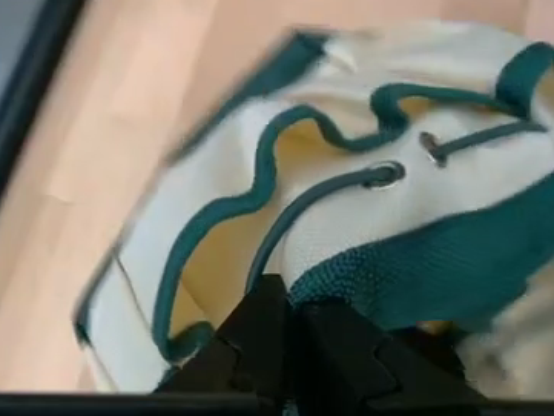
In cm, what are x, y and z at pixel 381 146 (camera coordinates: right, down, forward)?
(2.4, -1.4, 11.9)

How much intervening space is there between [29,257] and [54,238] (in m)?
0.019

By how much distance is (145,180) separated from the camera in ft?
0.992

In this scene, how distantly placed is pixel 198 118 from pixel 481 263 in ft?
0.765

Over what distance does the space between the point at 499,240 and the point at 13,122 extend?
0.308 metres

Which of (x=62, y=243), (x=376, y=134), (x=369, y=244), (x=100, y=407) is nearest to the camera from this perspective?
(x=100, y=407)

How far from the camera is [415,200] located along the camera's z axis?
0.107m

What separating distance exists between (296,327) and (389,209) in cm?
3.4

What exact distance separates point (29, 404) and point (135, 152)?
289 millimetres

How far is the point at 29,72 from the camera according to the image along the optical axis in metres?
0.320

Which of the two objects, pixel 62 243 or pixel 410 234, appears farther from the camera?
pixel 62 243

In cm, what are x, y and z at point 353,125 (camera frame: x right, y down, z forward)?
(1.9, -2.1, 12.9)

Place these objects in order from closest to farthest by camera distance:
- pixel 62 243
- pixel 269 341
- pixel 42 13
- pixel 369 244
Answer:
pixel 269 341, pixel 369 244, pixel 62 243, pixel 42 13

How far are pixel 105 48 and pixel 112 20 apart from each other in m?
0.022

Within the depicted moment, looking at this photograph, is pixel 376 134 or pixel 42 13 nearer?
pixel 376 134

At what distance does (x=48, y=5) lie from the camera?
33.2 cm

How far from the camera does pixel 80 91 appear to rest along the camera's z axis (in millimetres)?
328

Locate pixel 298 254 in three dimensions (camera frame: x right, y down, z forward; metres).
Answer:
(0.004, 0.009, 0.103)

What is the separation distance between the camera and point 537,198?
0.109 m

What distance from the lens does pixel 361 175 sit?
0.363 feet

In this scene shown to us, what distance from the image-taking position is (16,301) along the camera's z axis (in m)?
0.292

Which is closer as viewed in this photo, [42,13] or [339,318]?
[339,318]

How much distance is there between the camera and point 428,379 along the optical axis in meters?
0.064
